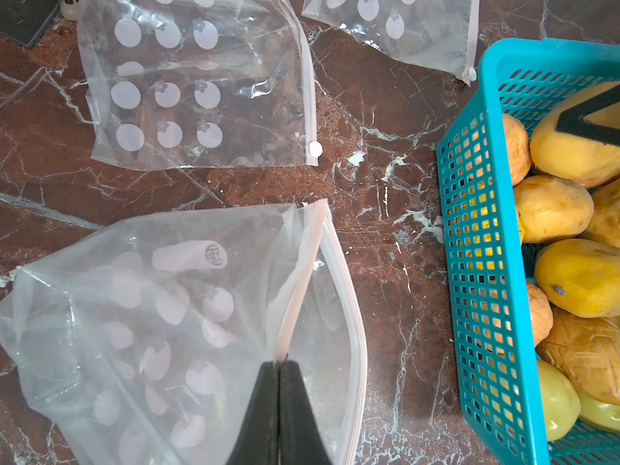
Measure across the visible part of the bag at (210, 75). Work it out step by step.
Real size ≈ 21.8 cm
Edge pixels: (87, 79), (313, 72)
Apparent size = √((313 − 87)² + (79 − 72)²) = 226 px
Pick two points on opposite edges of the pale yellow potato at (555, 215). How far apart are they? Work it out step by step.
Real size ≈ 5.9 cm
Edge pixels: (549, 176), (560, 239)
Apparent size = √((560 − 549)² + (239 − 176)²) = 64 px
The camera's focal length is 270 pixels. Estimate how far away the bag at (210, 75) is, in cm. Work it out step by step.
Depth = focal length × real size ÷ apparent size = 270 × 21.8 ÷ 226 = 26.0 cm
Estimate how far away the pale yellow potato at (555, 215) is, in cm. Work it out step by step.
Depth = focal length × real size ÷ apparent size = 270 × 5.9 ÷ 64 = 24.9 cm
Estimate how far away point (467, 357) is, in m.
0.252
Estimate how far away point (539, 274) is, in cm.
25.4
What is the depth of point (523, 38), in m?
0.355
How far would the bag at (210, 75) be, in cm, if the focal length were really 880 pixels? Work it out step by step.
Depth = focal length × real size ÷ apparent size = 880 × 21.8 ÷ 226 = 84.9 cm
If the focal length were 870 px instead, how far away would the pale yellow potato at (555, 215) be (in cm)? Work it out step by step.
Depth = focal length × real size ÷ apparent size = 870 × 5.9 ÷ 64 = 80.2 cm
